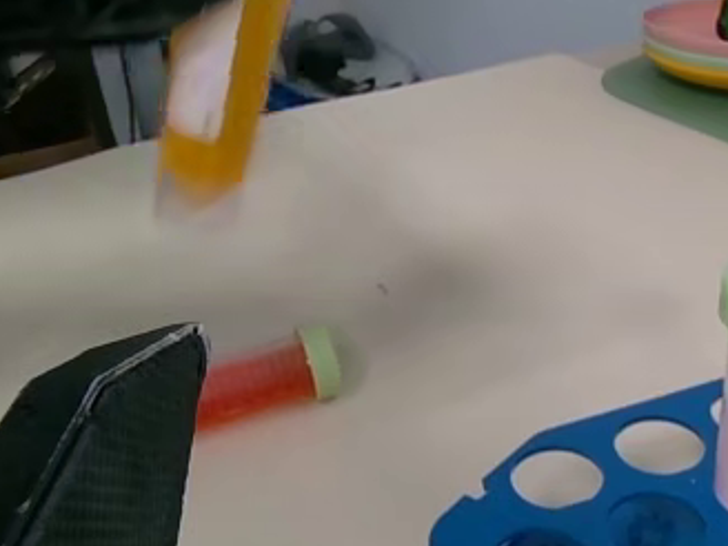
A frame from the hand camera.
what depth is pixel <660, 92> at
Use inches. 27.0 inches.
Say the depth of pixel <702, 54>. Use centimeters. 63.9 centimeters or so.
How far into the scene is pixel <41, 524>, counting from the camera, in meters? It's 0.064 meters away.
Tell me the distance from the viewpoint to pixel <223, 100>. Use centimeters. Pixel <223, 100> sits about 26.8 centimeters away.
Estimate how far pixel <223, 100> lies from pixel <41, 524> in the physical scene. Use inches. About 8.5 inches, straight-line.
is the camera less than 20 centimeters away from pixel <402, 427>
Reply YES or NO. NO
